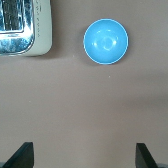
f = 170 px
how far do I still have to push forward to be even with the toaster @ <8, 15>
[cm] Answer in JSON.
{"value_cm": 28.1}

What's the left-right separation from the fingertips to the toaster @ <8, 15> in cm? Answer in JSON. Use signs: + is left.
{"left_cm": 20.6}

To line the tool tip up with the toaster @ <8, 15>, do you move up or down in the image? Answer in JSON.
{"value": "up"}

